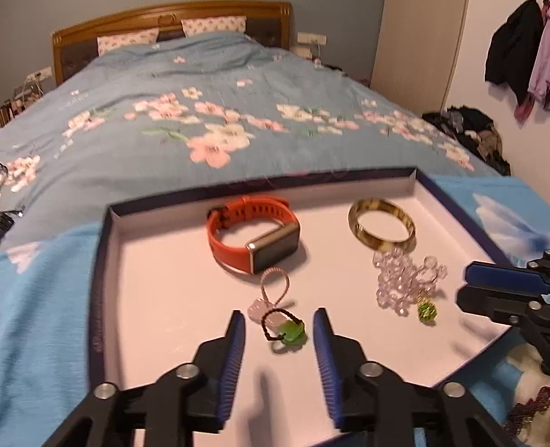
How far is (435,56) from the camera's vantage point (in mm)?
1527

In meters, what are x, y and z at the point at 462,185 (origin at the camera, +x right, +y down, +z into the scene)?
(0.251, -0.056, 0.316)

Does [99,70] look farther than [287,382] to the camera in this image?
Yes

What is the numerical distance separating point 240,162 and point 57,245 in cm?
29.3

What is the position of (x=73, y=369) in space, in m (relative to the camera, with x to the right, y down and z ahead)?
(-0.122, 0.084, 0.118)

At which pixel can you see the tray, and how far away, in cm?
(166,272), 18.3 cm

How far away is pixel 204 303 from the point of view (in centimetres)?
16.7

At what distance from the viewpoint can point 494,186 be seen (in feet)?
1.125

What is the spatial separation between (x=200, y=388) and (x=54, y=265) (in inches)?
7.31

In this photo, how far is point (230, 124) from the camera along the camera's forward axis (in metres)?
0.520

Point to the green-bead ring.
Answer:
[287, 331]

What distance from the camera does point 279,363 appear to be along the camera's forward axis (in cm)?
14.1

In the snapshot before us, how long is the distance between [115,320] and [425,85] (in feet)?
7.467

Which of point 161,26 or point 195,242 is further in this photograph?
point 161,26

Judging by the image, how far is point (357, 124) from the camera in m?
0.706

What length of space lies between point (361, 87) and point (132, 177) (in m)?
1.022

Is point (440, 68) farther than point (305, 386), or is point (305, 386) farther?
point (440, 68)

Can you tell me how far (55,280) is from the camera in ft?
0.533

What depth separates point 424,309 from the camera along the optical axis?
16.5 centimetres
